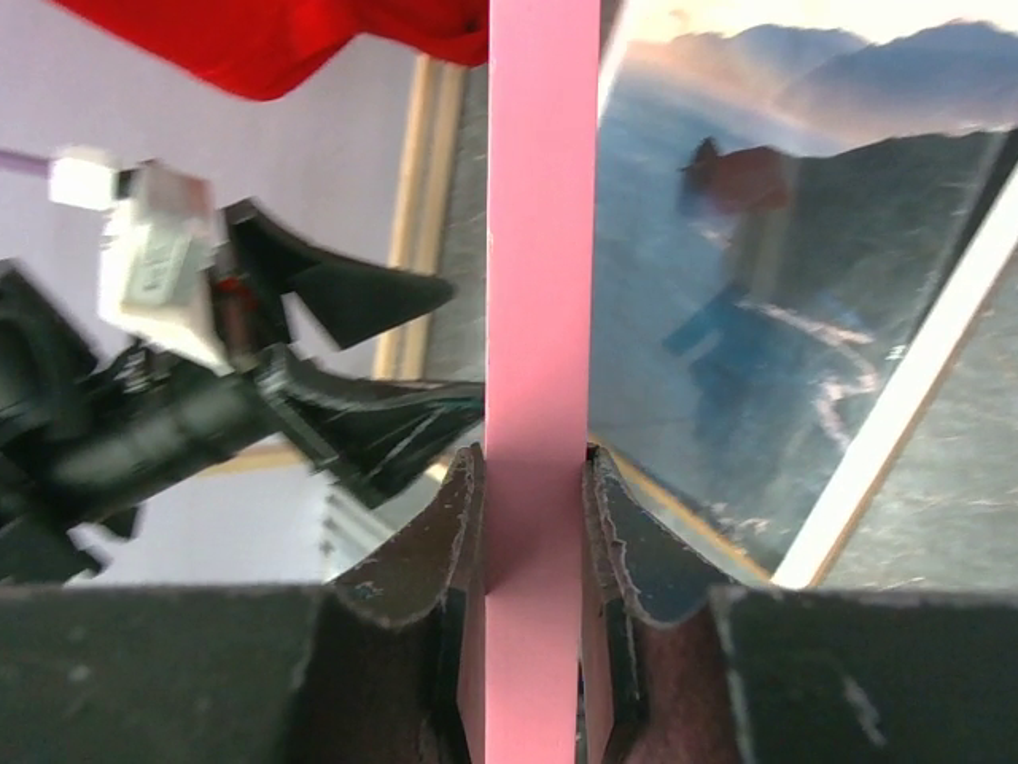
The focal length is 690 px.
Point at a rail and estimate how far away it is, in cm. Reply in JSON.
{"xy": [532, 239], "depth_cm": 12.9}
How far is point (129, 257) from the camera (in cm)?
24.6
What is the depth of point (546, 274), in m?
0.130
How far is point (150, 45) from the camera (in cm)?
33.4
